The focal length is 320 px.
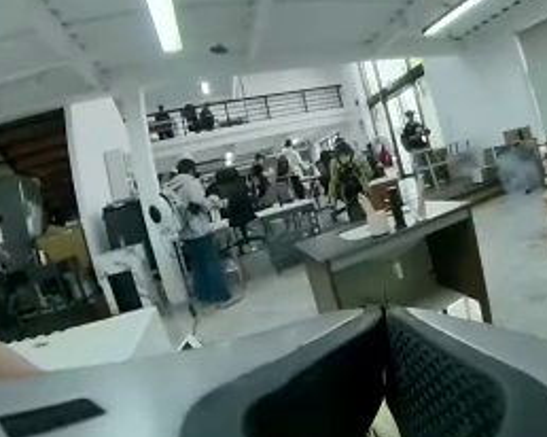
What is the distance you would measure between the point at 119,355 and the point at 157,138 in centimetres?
389.3

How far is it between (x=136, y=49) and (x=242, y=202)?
2154 millimetres

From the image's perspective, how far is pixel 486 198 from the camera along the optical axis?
3930mm

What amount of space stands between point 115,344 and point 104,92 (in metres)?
3.311

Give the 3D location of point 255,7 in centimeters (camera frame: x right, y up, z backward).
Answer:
(-28.4, 196.7, -274.1)

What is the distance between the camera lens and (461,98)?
411.6 centimetres

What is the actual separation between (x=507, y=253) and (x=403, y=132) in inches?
100.28

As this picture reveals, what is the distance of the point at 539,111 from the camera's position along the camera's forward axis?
3.293m

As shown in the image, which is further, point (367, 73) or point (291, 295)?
point (367, 73)

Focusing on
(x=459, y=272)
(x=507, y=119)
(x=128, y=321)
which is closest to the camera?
(x=459, y=272)

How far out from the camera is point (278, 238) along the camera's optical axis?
4.181 meters

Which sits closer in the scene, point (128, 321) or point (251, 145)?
point (128, 321)

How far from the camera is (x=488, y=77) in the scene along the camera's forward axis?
366.4 centimetres

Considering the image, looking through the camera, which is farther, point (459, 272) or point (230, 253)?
point (230, 253)

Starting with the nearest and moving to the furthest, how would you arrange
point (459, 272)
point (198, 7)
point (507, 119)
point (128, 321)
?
point (459, 272)
point (128, 321)
point (198, 7)
point (507, 119)

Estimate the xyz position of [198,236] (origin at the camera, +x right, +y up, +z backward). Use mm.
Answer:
(-742, -182, -3344)

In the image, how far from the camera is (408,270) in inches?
67.61

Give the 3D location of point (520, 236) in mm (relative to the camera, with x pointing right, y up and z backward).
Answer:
(2198, -256, -2369)

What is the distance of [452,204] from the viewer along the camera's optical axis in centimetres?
139.3

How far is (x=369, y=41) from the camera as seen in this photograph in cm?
391.6

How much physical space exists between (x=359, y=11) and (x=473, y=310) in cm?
334.2

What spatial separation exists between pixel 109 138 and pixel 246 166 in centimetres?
242.0

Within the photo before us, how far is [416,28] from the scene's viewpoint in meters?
3.405
